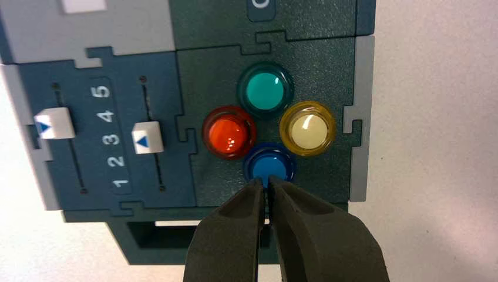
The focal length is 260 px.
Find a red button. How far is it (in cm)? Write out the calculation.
Position in the image: (229, 126)
Edge pixels: (202, 132), (255, 132)
Apparent size = 255 − 202 = 53 px
Actual size ≈ 3.1 cm
Depth = focal length × actual size ÷ apparent size = 260 × 3.1 ÷ 53 = 15.2 cm
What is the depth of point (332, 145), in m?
0.15
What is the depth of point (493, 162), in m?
0.23
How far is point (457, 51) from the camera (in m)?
0.21
